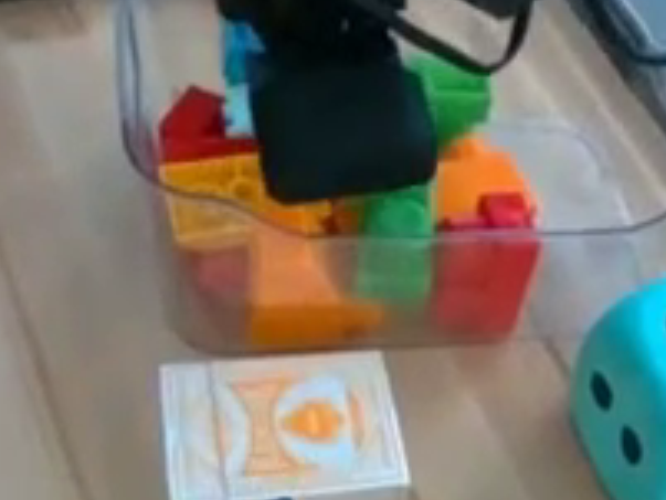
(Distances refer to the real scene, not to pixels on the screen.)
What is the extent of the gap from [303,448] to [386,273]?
7.8 centimetres

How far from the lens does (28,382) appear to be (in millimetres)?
469

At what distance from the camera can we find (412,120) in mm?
384

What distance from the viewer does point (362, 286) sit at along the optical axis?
1.479 feet

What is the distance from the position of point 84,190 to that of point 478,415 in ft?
0.70

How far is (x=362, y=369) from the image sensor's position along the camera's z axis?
460 millimetres

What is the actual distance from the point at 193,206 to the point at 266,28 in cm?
6.9

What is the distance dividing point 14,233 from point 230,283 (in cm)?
12.5

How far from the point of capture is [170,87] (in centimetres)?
59.0

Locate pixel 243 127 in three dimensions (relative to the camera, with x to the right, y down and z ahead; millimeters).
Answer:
(-37, -53, 509)

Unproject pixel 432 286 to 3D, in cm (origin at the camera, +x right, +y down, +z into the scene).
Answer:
(4.3, 1.5, 45.6)

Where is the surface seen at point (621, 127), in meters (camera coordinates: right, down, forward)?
(0.163, -0.070, 0.603)

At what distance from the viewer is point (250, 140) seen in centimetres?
50.3

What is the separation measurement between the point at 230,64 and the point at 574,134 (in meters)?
0.20

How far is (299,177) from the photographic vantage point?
38.1cm

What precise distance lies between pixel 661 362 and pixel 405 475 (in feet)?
0.36

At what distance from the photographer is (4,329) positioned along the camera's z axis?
1.590 ft

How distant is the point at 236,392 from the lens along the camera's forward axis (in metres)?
0.45
